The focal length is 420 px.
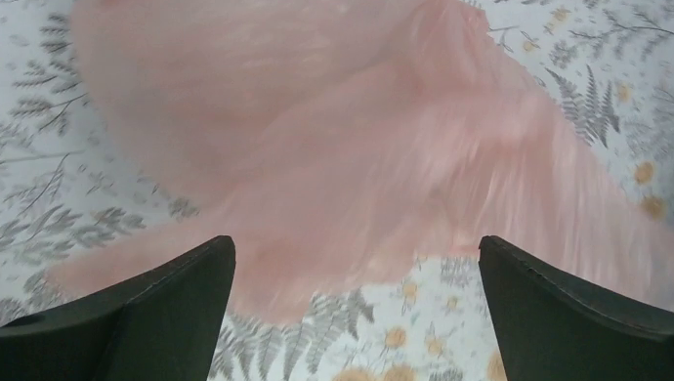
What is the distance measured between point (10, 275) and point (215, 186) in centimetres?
14.9

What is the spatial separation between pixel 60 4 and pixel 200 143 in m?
0.126

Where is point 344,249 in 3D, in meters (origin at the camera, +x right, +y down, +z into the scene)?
(0.006, 0.046, 0.331)

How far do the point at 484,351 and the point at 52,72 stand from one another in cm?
40.4

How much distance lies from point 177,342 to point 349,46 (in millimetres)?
266

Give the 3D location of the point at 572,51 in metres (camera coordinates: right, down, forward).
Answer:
(0.210, -0.124, 0.356)

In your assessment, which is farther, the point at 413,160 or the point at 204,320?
the point at 413,160

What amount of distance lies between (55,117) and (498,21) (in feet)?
1.124

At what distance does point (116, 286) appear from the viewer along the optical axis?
0.101m

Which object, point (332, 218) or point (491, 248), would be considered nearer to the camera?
point (491, 248)

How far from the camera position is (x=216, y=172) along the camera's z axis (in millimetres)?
316

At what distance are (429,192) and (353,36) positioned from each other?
0.442 ft

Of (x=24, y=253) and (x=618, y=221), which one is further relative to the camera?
(x=618, y=221)

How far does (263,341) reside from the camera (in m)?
0.337

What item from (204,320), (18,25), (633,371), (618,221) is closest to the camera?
(633,371)

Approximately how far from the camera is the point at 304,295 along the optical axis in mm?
337

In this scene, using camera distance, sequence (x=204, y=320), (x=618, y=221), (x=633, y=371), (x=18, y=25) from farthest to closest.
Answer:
(x=618, y=221)
(x=18, y=25)
(x=204, y=320)
(x=633, y=371)

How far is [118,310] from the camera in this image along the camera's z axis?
8.4cm

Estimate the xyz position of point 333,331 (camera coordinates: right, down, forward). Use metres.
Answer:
(-0.002, 0.116, 0.346)

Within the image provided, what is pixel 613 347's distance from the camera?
0.068m

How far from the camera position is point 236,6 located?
0.303 m

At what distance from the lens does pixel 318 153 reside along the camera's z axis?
0.319 m

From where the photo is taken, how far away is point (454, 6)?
1.076ft
